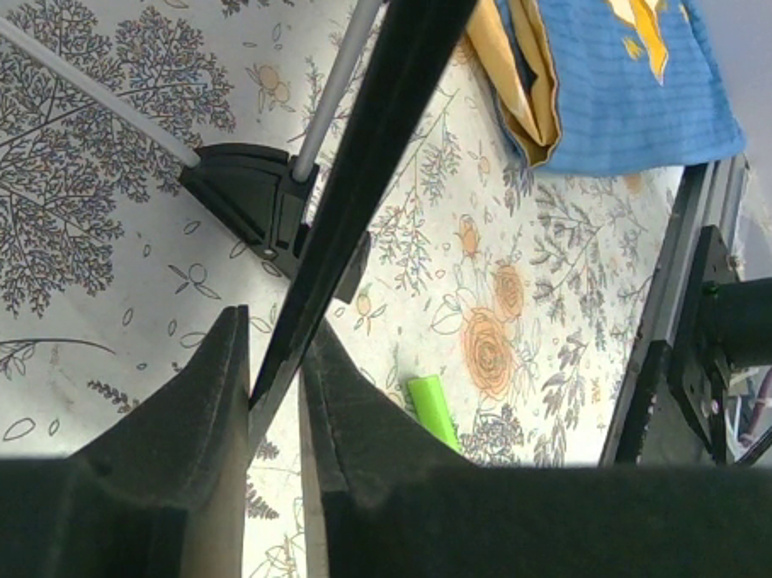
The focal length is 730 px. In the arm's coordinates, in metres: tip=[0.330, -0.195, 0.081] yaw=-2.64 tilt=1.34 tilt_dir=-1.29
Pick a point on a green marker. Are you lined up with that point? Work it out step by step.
Green marker: at (425, 393)
Where the gripper would land if it went straight down: (97, 373)
Offset right in the image ≈ 0.140 m
Offset up in the image ≈ 0.011 m, ignoring height (the point only appears below the landing spot because of the viewpoint)
Image right, in the arm's axes = (cos(yaw), sin(yaw)) = (cos(-2.64), sin(-2.64)) = (-0.877, -0.481)
Image up, in the arm's axes = (-sin(yaw), cos(yaw)) = (0.481, -0.877)
Move = offset right × image right + offset up × image up = 0.140 × (-0.877, -0.481) + 0.011 × (0.481, -0.877) = (-0.117, -0.077) m
New position = tip + move = (0.330, -0.195) + (-0.117, -0.077) = (0.213, -0.272) m
Length of the move = √((-0.117)² + (-0.077)²) = 0.140 m
Lined up (within 0.02 m)? 0.140 ≥ 0.02, so no
